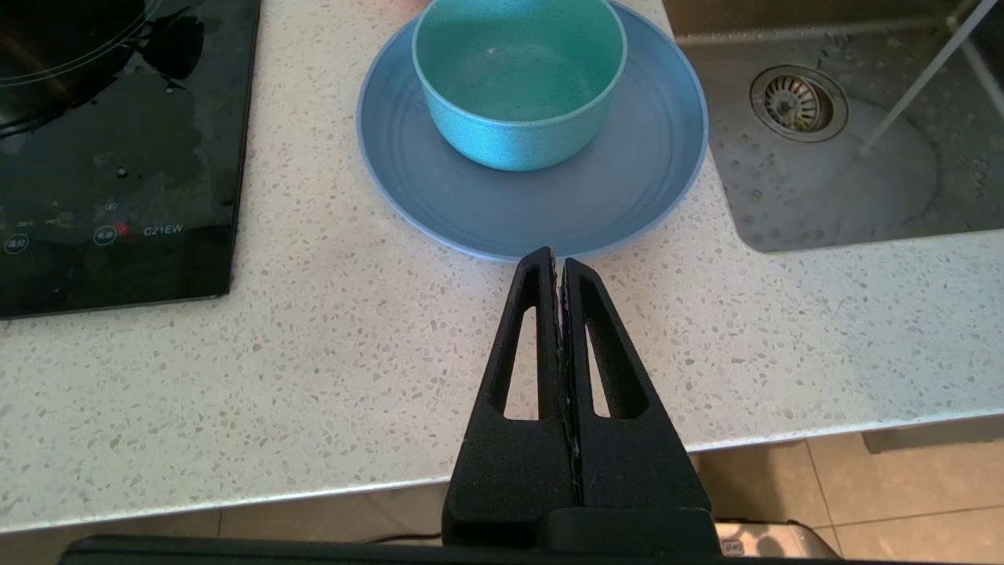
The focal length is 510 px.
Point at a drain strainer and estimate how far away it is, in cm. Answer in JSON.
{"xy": [796, 96], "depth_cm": 34.4}
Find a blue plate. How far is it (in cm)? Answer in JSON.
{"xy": [576, 206], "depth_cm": 29.6}
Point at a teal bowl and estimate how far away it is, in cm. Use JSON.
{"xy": [518, 60], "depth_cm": 32.8}
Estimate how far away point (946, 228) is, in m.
0.308
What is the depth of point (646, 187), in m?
0.291
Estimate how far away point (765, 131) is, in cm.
33.4
